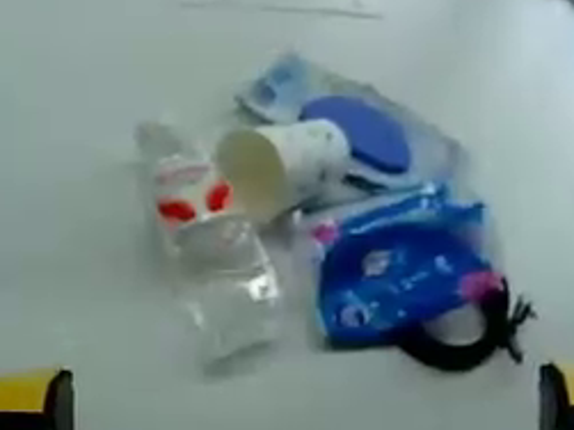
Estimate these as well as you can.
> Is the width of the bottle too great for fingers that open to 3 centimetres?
yes
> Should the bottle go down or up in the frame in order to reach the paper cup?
up
